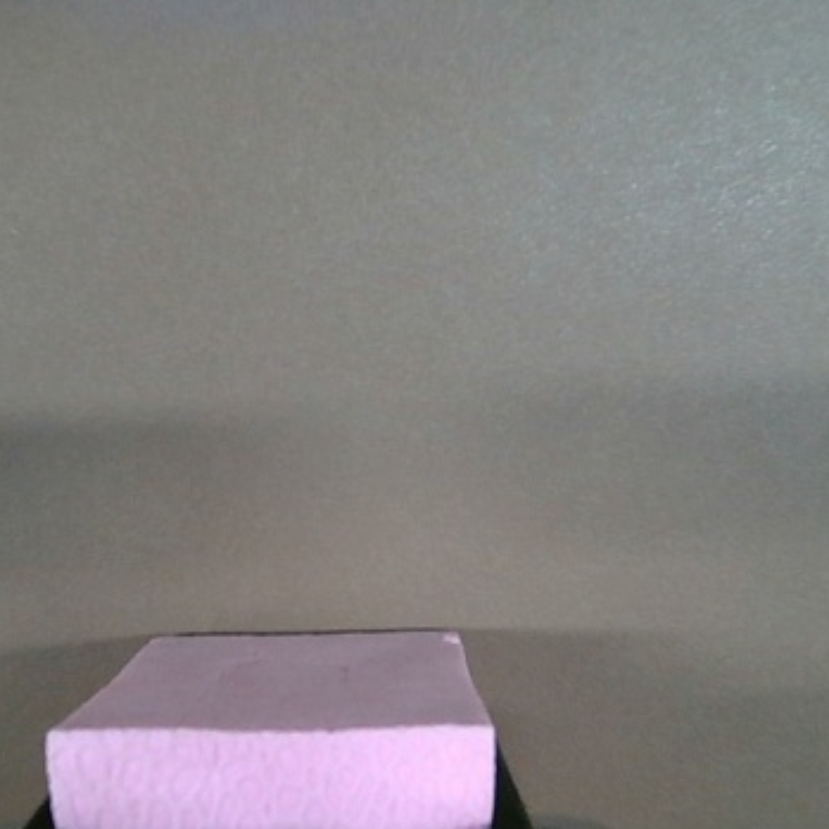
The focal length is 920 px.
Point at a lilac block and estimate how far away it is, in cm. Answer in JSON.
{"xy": [271, 799], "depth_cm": 11.1}
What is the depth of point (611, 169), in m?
0.172
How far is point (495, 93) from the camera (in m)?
0.171
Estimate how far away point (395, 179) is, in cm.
17.3
